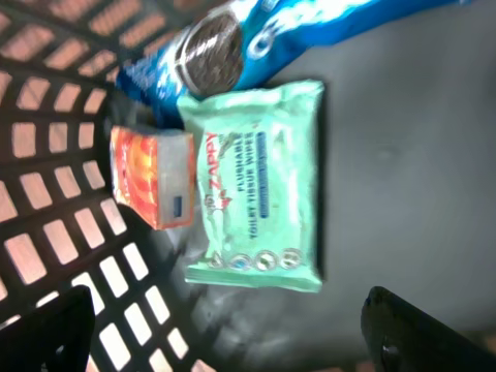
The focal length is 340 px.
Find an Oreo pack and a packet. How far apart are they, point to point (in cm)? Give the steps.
Oreo pack: pixel (226, 55), depth ≈ 18.2 cm
Packet: pixel (256, 123), depth ≈ 18.9 cm
Gap in the image plane ≈ 3.9 cm
Depth gap = 18.9 − 18.2 = 0.7 cm
Distance = √(gap in the image plane² + depth gap²) = √(3.9² + 0.7²) = 4.0 cm
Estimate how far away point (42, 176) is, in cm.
20.0
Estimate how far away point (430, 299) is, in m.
0.204
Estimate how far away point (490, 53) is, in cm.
17.3
